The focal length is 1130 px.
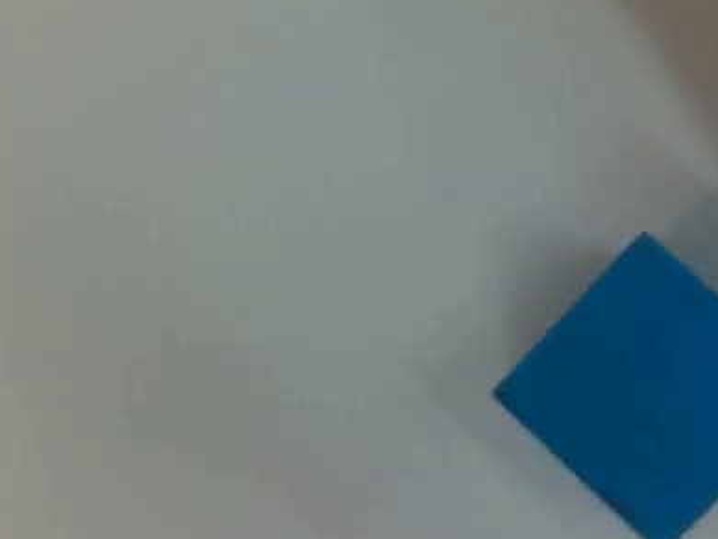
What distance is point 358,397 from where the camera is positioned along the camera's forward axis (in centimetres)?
30.1

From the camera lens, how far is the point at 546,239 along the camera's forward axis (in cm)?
29.4

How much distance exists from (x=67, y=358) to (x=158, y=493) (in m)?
0.047

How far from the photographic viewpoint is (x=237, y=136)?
318 mm

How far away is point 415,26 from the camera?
31.0 cm

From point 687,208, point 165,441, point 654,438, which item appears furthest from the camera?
point 165,441

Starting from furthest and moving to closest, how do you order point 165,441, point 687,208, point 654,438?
1. point 165,441
2. point 687,208
3. point 654,438

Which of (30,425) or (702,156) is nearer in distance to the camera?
(702,156)

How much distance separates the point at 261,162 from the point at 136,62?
0.157 feet

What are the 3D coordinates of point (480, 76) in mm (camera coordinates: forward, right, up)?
(304, 32, 51)

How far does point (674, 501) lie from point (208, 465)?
0.131m

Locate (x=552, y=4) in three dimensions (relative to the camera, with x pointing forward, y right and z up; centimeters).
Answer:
(30.2, 5.0, 6.9)

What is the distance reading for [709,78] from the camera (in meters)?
0.290

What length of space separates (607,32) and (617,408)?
0.108 metres

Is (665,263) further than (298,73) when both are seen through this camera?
No

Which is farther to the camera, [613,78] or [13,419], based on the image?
[13,419]

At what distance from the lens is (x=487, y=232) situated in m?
0.298

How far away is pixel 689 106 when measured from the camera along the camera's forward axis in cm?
29.0

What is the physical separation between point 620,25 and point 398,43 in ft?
0.191

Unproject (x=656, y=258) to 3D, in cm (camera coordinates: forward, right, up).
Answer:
(24.1, 6.3, 0.2)

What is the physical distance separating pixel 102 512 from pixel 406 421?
9.0 cm

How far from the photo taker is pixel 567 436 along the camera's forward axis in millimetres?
240

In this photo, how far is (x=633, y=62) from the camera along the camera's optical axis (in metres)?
0.295
